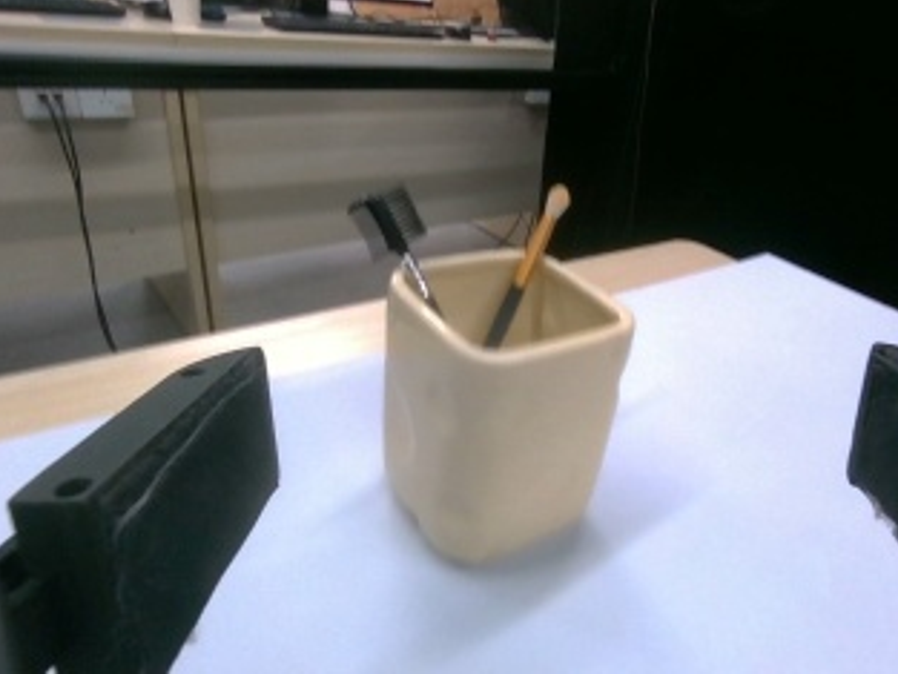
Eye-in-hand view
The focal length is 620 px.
A straight line from the small black comb-headed brush at (x=385, y=228) to the wooden-handled applicator at (x=532, y=259) would be 0.070 meters long.
The estimated width of the cup at (x=503, y=402) is 0.097 meters.
The distance between the lens and the wooden-handled applicator at (x=532, y=259) is 0.283 meters.
Of the two, the cup at (x=503, y=402) and the small black comb-headed brush at (x=385, y=228), the one nearest the camera is the cup.
